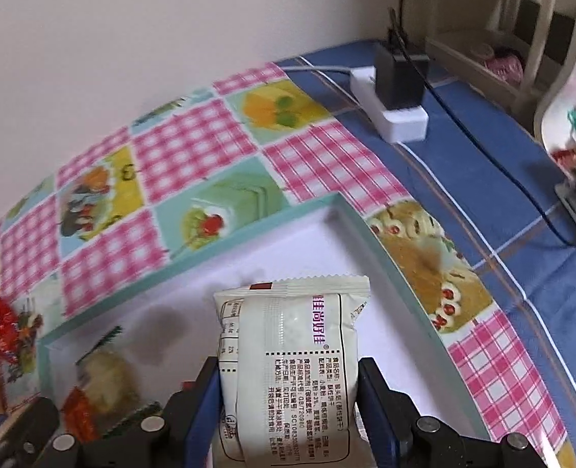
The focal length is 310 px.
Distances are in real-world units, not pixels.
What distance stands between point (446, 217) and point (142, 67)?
0.395 meters

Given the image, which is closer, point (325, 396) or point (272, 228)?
point (325, 396)

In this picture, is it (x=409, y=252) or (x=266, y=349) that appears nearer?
(x=266, y=349)

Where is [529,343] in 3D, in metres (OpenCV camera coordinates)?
(0.187, 0.076, 0.177)

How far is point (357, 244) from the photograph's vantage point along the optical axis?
235 millimetres

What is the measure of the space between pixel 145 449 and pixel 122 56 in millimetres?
422

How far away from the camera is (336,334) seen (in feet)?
0.353

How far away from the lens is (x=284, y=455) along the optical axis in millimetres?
86

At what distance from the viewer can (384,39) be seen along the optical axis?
465mm

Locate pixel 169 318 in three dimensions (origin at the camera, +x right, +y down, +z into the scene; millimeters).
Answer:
(-93, 64, 227)

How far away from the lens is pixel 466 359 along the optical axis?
0.590 feet

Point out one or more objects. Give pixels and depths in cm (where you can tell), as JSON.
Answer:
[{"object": "white power strip", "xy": [403, 124], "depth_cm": 28.8}, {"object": "tray", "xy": [332, 249], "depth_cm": 24.2}, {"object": "cream snack packet", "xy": [292, 371], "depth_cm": 10.0}, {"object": "cluttered shelf", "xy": [523, 16]}]

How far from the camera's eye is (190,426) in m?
0.068

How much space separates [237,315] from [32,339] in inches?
11.21

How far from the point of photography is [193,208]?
0.941ft

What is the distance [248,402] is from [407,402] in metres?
0.053

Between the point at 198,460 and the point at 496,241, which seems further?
the point at 496,241

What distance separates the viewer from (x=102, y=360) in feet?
0.620
